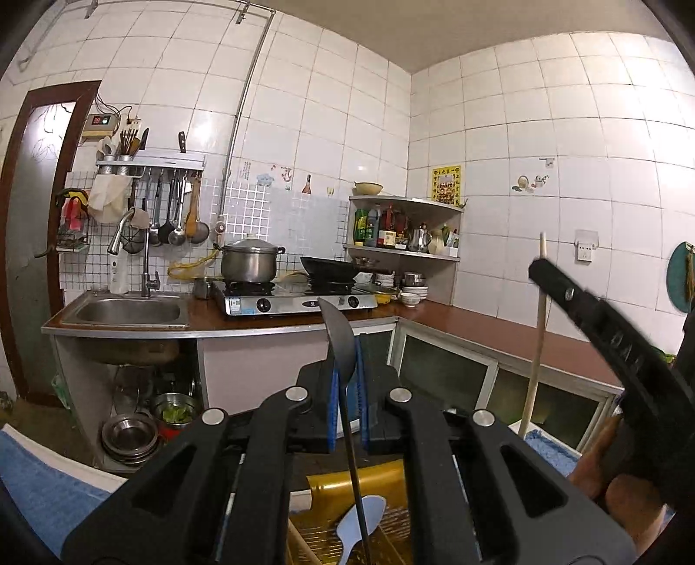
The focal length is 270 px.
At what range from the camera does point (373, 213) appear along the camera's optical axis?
5.557ft

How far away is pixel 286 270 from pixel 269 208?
14.66 inches

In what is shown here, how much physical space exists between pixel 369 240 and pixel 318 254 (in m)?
0.333

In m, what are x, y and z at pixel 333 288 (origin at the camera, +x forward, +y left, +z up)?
(1.272, 0.062, -0.055)

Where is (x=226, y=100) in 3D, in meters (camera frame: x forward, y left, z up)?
(1.141, 0.668, 0.981)

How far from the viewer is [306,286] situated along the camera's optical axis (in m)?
1.304

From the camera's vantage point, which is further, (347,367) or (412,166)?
(412,166)

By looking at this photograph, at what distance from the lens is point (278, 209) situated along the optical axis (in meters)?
1.456

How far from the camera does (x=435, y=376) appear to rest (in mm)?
1113

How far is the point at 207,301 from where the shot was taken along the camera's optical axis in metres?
1.112

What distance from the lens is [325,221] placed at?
1657 millimetres

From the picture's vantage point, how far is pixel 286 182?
4.788ft

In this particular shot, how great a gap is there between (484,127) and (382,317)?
4.685 ft

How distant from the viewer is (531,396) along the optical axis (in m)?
0.120

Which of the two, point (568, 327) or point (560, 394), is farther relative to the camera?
point (568, 327)

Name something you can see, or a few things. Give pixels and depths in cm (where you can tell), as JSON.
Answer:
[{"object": "slim black spoon", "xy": [341, 348], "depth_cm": 11.0}, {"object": "pale blue spoon", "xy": [373, 508]}, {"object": "yellow slotted plastic utensil basket", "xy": [387, 533]}]

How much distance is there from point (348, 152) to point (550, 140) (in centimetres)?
131.7

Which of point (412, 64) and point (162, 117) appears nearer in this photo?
point (162, 117)
